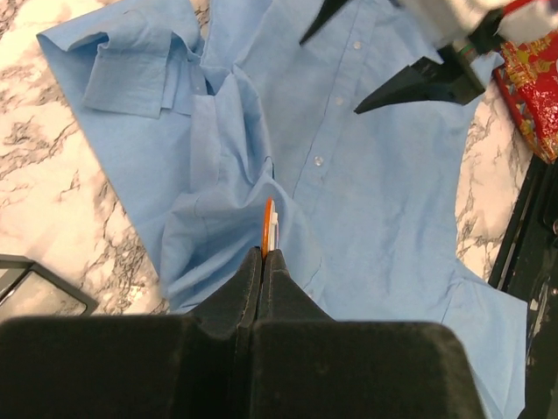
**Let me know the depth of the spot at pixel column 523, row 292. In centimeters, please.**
48.3cm

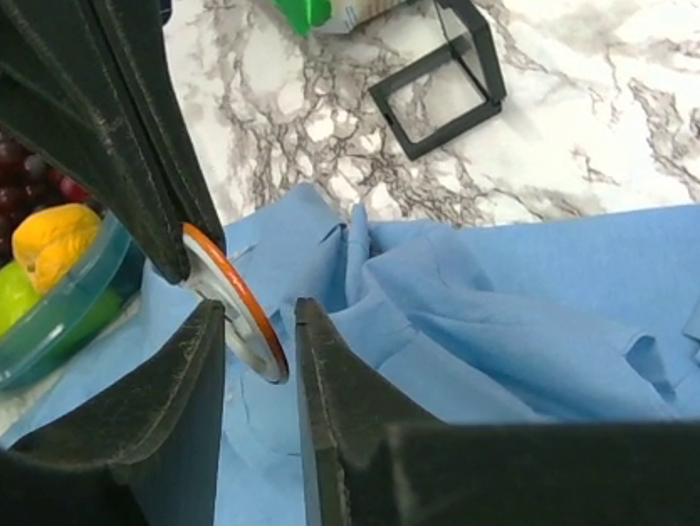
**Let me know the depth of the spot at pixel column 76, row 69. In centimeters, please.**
12.3cm

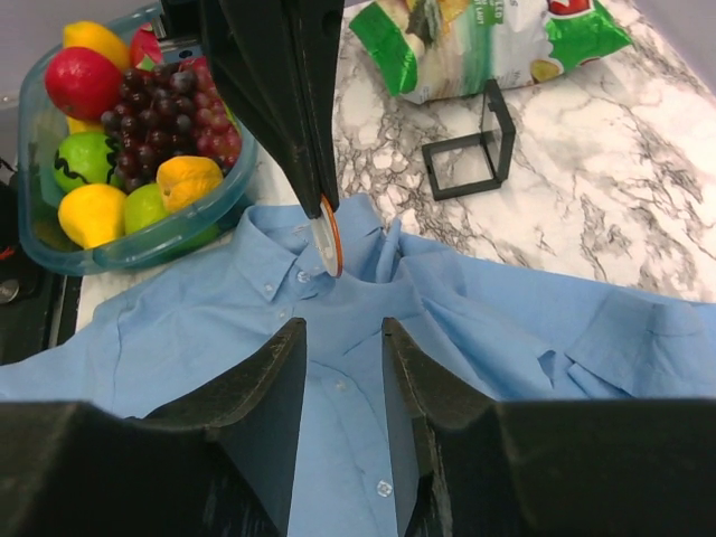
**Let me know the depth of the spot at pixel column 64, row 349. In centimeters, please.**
44.3cm

